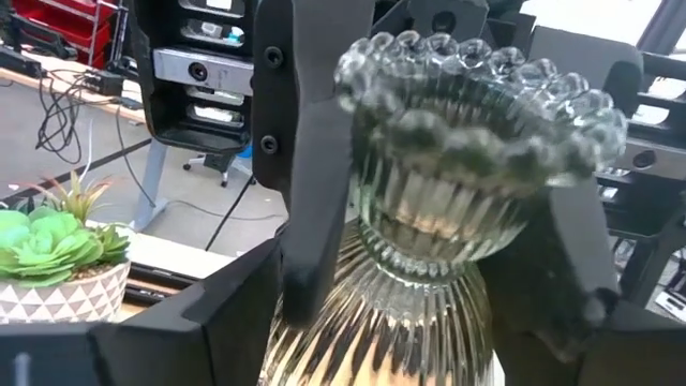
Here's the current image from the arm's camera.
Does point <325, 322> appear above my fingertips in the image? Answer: no
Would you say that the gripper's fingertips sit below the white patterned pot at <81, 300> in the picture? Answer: no
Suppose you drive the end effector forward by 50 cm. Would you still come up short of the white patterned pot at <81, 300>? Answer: no
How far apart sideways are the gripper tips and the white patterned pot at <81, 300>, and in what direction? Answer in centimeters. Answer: left 27.8
